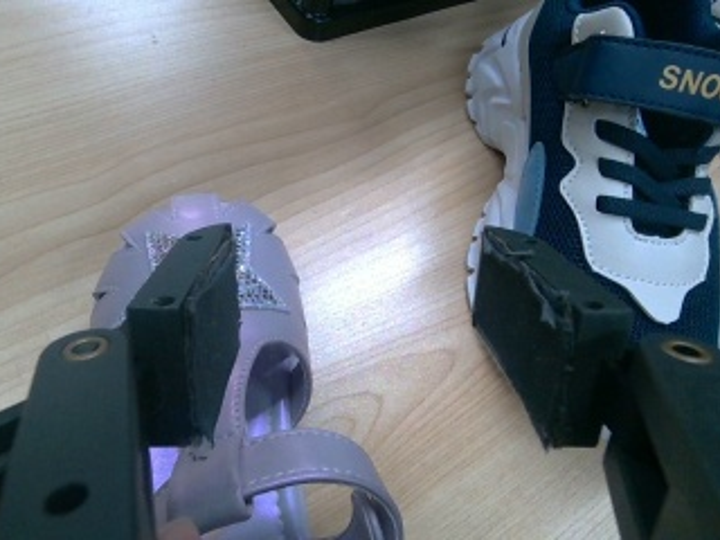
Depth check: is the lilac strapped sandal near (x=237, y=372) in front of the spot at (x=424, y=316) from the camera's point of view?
Yes.
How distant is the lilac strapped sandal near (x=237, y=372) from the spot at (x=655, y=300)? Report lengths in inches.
5.7
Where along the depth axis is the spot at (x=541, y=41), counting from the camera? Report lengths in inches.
8.2
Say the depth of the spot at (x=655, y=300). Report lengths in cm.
17.2
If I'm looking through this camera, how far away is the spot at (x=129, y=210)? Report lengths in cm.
19.4
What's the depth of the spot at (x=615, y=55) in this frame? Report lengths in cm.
16.6
